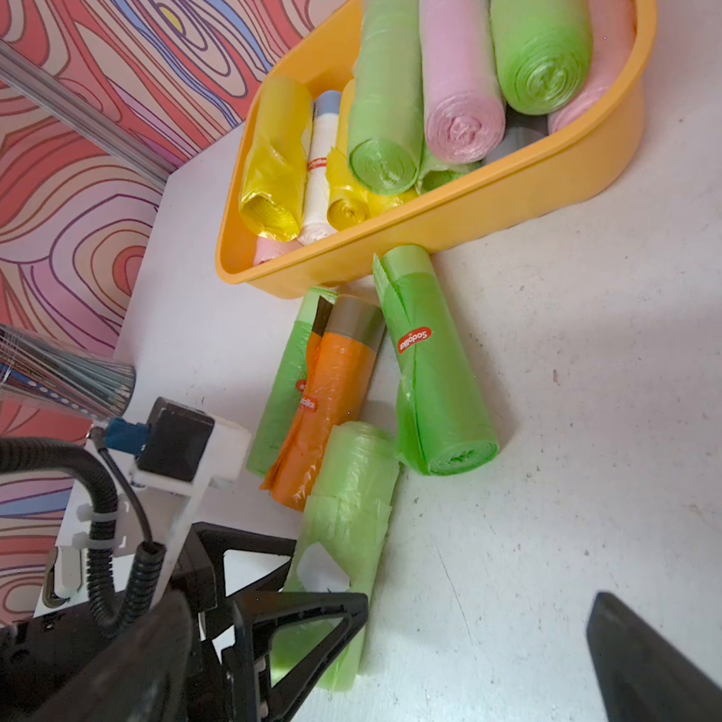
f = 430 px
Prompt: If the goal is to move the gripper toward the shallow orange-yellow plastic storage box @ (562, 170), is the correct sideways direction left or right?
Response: right

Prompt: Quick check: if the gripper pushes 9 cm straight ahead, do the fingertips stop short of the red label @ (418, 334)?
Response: yes

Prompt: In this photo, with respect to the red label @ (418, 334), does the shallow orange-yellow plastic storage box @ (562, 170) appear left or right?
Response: right

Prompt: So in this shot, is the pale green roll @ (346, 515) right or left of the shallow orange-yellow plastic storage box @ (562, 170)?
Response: left

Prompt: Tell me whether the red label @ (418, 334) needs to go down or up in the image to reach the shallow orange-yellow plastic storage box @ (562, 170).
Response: up

